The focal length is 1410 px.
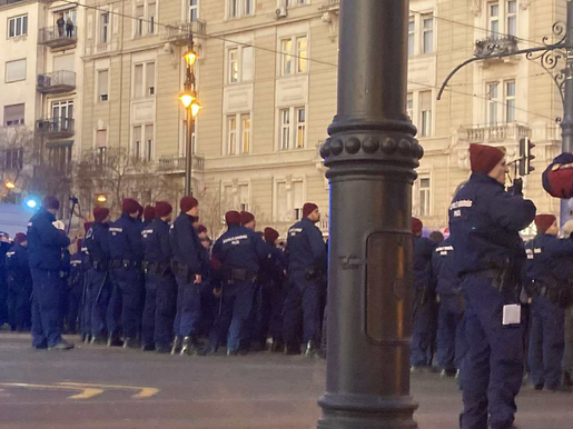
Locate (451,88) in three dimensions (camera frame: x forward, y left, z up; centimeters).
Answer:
(5250, -612, 470)

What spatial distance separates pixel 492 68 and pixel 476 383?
43729mm

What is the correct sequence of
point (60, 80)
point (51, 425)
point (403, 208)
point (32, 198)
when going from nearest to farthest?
point (403, 208), point (51, 425), point (32, 198), point (60, 80)

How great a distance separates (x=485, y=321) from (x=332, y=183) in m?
2.62

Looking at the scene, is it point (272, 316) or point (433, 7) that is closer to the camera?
point (272, 316)

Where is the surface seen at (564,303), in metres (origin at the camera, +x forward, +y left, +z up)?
(15.25, -3.00, -0.96)

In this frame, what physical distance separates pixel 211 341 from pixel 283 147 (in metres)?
40.2

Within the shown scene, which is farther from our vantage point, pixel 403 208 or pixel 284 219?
pixel 284 219

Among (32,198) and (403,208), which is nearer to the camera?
(403,208)

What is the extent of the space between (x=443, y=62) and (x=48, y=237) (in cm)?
3681

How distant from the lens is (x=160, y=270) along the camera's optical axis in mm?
19288

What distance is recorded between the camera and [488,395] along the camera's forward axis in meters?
8.99

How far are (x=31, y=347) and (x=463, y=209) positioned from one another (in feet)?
34.5

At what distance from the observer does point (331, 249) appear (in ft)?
21.8

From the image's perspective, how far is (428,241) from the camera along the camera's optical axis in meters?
18.2

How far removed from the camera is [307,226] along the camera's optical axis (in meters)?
19.0

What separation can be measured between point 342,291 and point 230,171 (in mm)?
56214

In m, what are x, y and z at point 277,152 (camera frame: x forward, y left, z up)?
(60.00, 0.38, 2.64)

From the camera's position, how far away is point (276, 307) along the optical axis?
20.7 meters

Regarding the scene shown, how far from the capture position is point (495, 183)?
30.1 ft

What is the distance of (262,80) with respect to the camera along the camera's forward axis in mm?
60752

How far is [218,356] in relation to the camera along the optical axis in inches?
733

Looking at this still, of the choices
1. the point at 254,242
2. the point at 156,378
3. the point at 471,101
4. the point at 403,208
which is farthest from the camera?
the point at 471,101
